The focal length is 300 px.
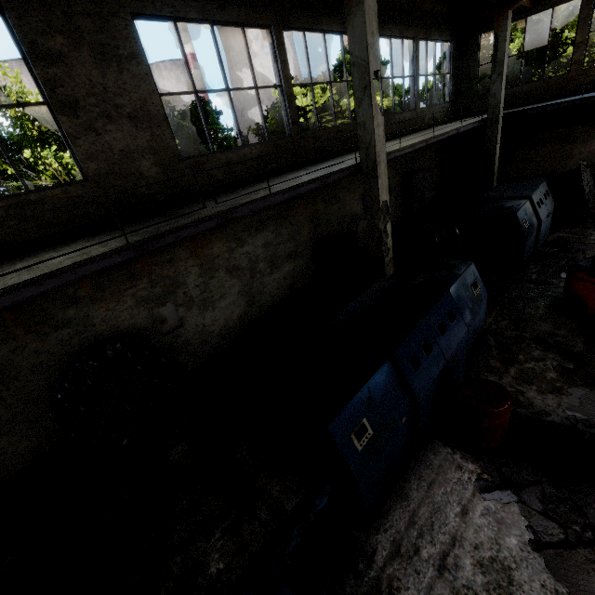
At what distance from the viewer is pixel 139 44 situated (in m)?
5.89

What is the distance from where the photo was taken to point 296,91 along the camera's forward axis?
16.2 m

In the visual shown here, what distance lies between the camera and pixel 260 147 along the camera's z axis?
8.27 metres

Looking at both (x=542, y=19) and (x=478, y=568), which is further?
(x=542, y=19)

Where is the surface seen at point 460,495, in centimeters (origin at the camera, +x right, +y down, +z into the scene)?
(231, 280, 421)

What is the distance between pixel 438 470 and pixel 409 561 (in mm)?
1313

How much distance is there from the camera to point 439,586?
11.3 feet

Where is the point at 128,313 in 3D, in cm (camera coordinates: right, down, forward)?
(-380, 37, 669)

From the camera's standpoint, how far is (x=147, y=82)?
6094mm

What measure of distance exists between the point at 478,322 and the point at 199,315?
6.72 m

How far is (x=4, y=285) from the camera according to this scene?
346 centimetres

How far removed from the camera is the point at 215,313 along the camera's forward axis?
27.1 ft

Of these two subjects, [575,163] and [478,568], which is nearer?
[478,568]

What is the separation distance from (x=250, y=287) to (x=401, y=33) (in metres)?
11.9

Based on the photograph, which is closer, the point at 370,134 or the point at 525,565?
the point at 525,565

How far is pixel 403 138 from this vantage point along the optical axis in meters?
12.4

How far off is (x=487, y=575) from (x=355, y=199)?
430 inches

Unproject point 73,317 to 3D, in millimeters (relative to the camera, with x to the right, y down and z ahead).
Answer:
(-4498, 402, 5984)

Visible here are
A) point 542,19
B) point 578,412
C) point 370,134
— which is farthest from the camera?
point 542,19

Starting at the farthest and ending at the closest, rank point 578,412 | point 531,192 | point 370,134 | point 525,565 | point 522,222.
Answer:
point 531,192 > point 522,222 > point 370,134 > point 578,412 > point 525,565

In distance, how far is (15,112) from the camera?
12055 mm

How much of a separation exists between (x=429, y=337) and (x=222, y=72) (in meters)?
7.67

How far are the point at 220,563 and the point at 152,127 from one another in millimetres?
7866
